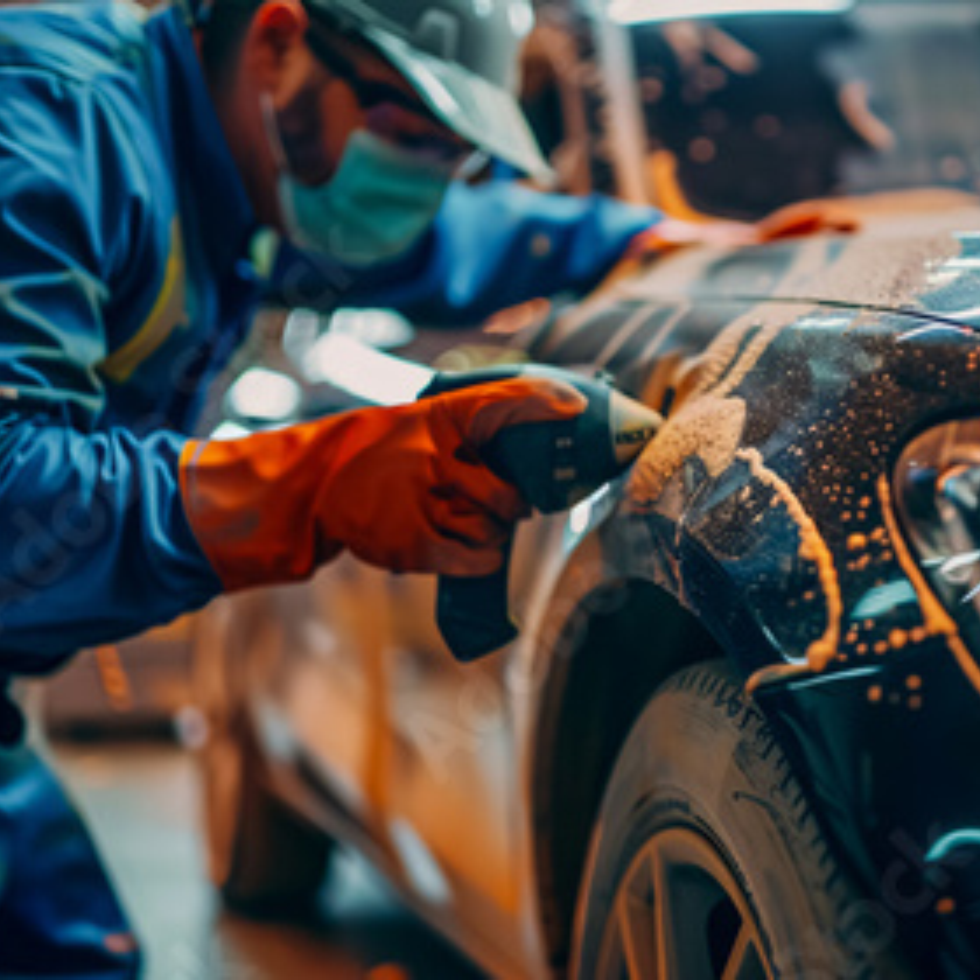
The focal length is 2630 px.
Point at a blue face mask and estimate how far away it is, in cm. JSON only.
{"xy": [362, 201], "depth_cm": 192.6}
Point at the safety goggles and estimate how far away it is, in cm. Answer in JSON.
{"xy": [397, 113], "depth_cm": 186.5}
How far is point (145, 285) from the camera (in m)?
1.806
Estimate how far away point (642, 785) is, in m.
1.694
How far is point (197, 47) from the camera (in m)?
1.880
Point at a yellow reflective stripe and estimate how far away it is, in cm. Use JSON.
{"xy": [155, 316], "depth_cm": 181.7}
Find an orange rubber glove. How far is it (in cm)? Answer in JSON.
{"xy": [365, 488], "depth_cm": 164.6}
